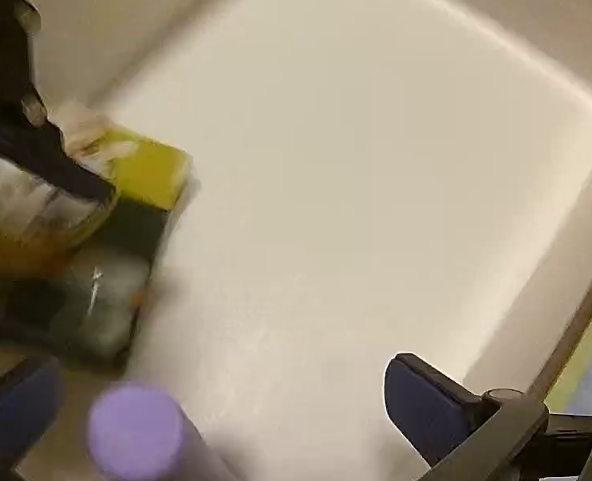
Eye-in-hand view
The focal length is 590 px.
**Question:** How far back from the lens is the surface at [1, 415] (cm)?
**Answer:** 9.2 centimeters

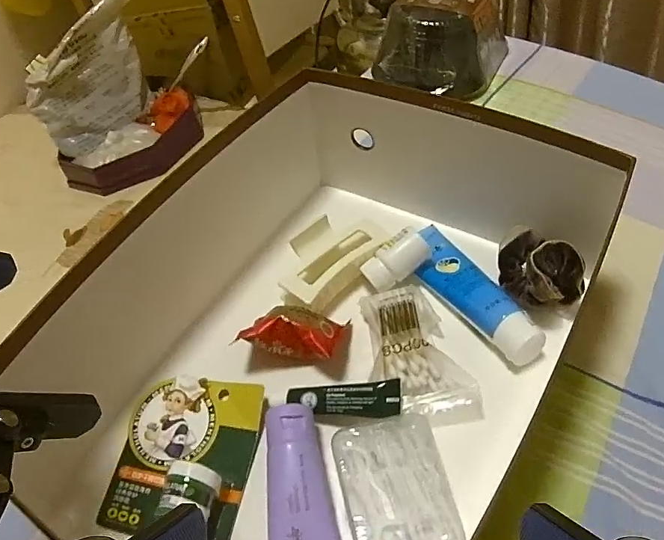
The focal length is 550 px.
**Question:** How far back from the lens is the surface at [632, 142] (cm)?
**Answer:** 49.4 centimeters

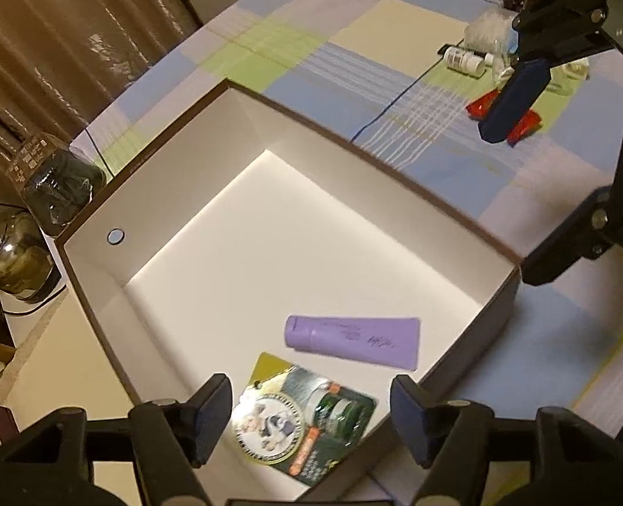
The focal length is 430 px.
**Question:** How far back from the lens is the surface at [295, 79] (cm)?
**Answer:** 55.6 centimeters

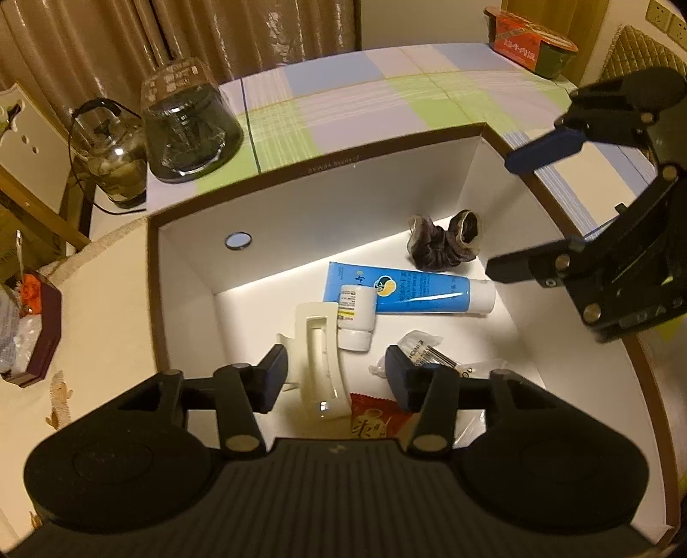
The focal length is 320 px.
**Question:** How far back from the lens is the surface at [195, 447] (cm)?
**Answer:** 5.4 centimeters

